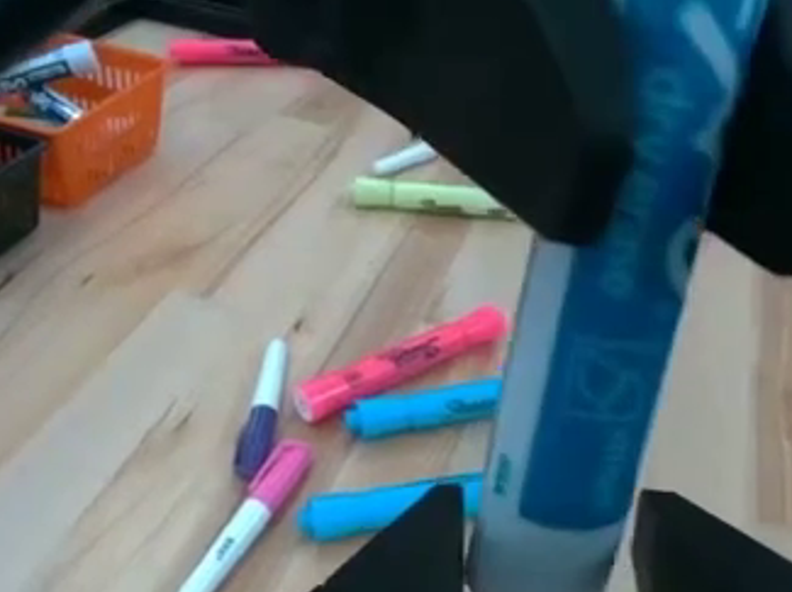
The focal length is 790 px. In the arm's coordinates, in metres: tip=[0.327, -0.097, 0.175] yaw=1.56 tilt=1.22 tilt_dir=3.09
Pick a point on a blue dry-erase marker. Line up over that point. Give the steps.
Blue dry-erase marker: at (600, 310)
Where the gripper would land: (556, 524)
Gap right in the image ~ -0.002 m
Gap up in the image ~ -0.004 m
Image right, in the arm's axes = (cos(yaw), sin(yaw)) = (cos(1.56), sin(1.56)) = (0.011, 1.000)
Image up, in the arm's axes = (-sin(yaw), cos(yaw)) = (-1.000, 0.011)
Move = gap right * image right + gap up * image up = -0.002 * (0.011, 1.000) + (-0.004) * (-1.000, 0.011) = (0.004, -0.002) m
New position = tip + move = (0.327, -0.097) + (0.004, -0.002) = (0.331, -0.099) m
Distance to move = sqrt(0.004**2 + (-0.002)**2) = 0.004 m
Lined up already (within 0.02 m)? 0.004 < 0.02, so yes
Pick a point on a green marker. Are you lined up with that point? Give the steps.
Green marker: at (376, 193)
Where the gripper would land: (556, 524)
Gap right in the image ~ -0.063 m
Gap up in the image ~ 0.390 m
Image right, in the arm's axes = (cos(yaw), sin(yaw)) = (cos(1.56), sin(1.56)) = (0.011, 1.000)
Image up, in the arm's axes = (-sin(yaw), cos(yaw)) = (-1.000, 0.011)
Move = gap right * image right + gap up * image up = -0.063 * (0.011, 1.000) + 0.390 * (-1.000, 0.011) = (-0.391, -0.059) m
New position = tip + move = (0.327, -0.097) + (-0.391, -0.059) = (-0.064, -0.156) m
Distance to move = sqrt((-0.391)**2 + (-0.059)**2) = 0.395 m
Lined up (within 0.02 m)? 0.395 >= 0.02, so no
